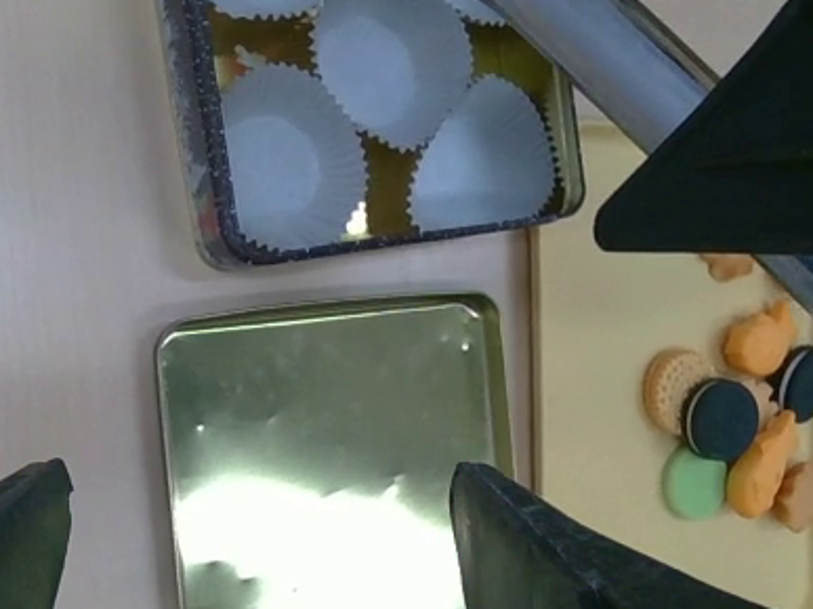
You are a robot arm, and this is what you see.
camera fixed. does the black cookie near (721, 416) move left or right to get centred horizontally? left
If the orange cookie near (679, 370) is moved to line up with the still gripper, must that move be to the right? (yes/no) no
